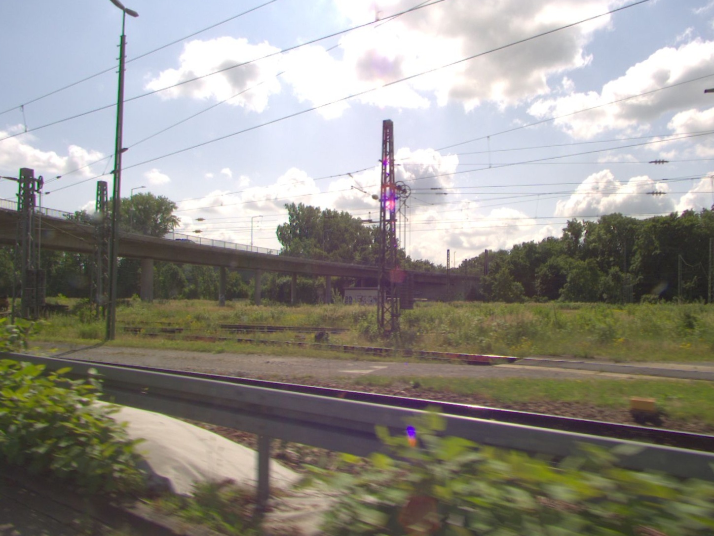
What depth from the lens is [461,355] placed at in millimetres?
13985

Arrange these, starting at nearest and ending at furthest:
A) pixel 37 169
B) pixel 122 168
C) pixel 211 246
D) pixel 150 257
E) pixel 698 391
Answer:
pixel 698 391
pixel 122 168
pixel 37 169
pixel 150 257
pixel 211 246

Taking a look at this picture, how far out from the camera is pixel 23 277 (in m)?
22.0

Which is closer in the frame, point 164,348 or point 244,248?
point 164,348

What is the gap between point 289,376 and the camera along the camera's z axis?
10.4 m

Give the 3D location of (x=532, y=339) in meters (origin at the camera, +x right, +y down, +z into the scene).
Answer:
(6.32, 2.44, 16.86)

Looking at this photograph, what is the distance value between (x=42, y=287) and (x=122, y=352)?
388 inches

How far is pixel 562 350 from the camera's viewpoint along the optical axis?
14.7 metres

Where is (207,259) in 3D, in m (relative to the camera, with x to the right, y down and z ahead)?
(-21.16, -1.15, 71.34)

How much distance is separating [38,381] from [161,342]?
43.2 ft

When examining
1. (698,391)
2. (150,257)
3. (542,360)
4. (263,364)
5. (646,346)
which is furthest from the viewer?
(150,257)

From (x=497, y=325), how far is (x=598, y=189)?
9.84m

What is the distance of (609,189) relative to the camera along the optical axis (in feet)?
73.8

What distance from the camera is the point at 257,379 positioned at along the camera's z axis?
9.60 metres

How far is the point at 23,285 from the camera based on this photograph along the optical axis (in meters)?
21.9

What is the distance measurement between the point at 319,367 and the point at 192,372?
9.37 feet

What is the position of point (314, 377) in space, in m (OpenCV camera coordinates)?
(-0.87, 2.19, 10.14)

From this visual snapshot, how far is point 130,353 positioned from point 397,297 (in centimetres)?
1088

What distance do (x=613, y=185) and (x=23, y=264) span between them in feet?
85.4

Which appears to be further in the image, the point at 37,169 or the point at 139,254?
the point at 139,254

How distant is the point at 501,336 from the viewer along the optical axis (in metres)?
17.3

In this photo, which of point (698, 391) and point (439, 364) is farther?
point (439, 364)

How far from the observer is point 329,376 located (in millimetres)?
10187
